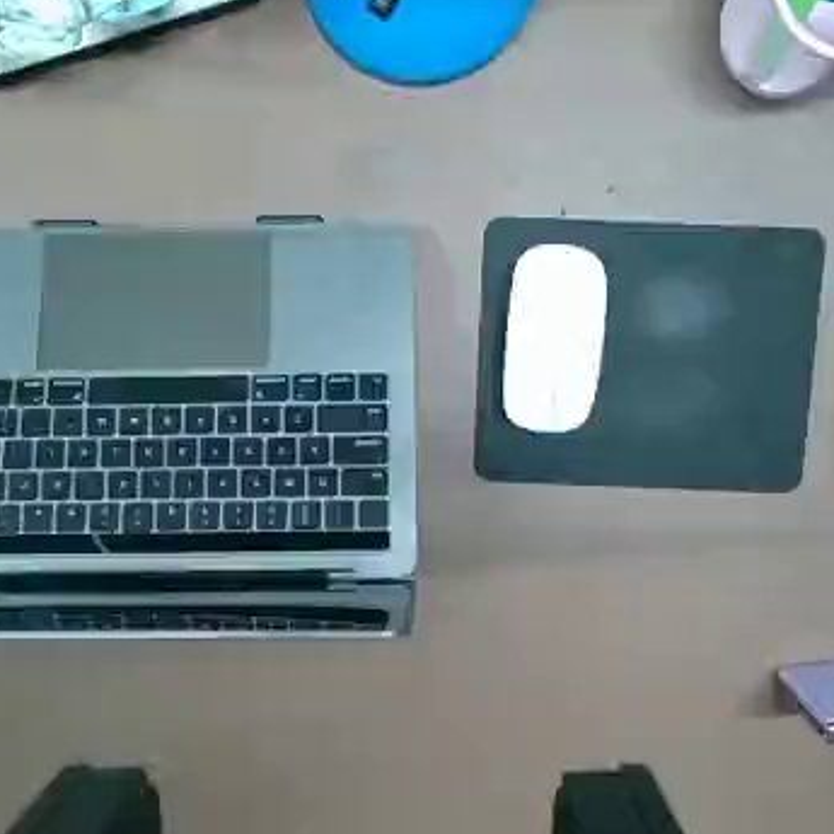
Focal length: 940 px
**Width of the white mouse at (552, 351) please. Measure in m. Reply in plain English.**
In reality, the white mouse at (552, 351) is 0.059 m wide.

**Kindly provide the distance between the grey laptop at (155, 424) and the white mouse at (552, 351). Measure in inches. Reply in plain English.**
The distance from the grey laptop at (155, 424) to the white mouse at (552, 351) is 9.3 in.

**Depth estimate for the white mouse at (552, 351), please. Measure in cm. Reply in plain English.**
Seen from the camera, the white mouse at (552, 351) lies at a depth of 55.9 cm.

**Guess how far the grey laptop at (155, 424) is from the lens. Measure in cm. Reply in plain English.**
The z-distance from the camera to the grey laptop at (155, 424) is 53.4 cm.

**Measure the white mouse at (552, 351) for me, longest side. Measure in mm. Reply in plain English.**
The longest side of the white mouse at (552, 351) is approximately 110 mm.

